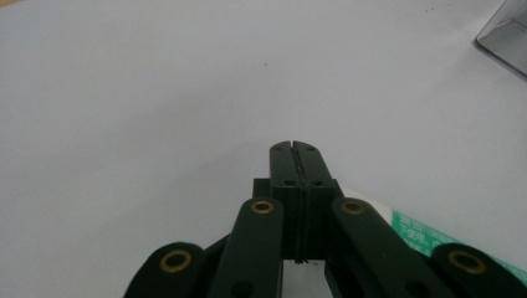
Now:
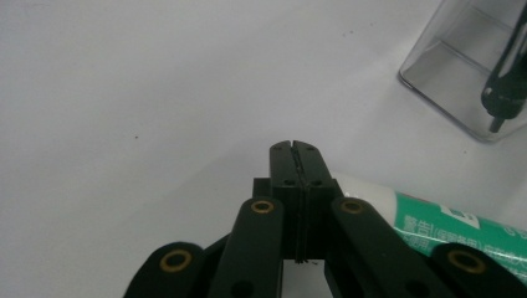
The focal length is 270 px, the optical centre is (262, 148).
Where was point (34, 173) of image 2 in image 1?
[189, 79]
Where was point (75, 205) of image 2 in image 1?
[222, 102]
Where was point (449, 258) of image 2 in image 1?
on the gripper
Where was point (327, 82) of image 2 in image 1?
[414, 41]
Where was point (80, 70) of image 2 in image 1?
[216, 15]
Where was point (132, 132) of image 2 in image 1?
[261, 59]
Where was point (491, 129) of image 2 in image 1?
out of view
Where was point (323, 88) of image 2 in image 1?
[411, 45]
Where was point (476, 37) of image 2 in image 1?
out of view
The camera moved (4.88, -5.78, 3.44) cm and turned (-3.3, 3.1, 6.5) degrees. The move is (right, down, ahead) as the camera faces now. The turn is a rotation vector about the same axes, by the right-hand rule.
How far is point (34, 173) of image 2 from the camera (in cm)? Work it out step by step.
Same point in image 1: (189, 79)
Lens distortion: small
Without the rotation = (189, 79) rotated by (3.3, -3.1, -6.5) degrees = (163, 71)
Parallax in x = 163 - 34 = 129 px
Pixels from centre = 163 - 262 = -99 px
Depth = (focal length × move right - pixels from centre × move ahead) / parallax = (270 × 4.88 - (-99) × 3.44) / 129 = (1317.6 - (-340.56)) / 129 = 1658.16 / 129 = 12.9 cm
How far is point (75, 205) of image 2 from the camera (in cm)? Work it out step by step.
Same point in image 1: (222, 102)
Lens distortion: small
Without the rotation = (222, 102) rotated by (3.3, -3.1, -6.5) degrees = (200, 91)
Parallax in x = 200 - 75 = 125 px
Pixels from centre = 200 - 262 = -62 px
Depth = (focal length × move right - pixels from centre × move ahead) / parallax = (270 × 4.88 - (-62) × 3.44) / 125 = (1317.6 - (-213.28)) / 125 = 1530.88 / 125 = 12.2 cm
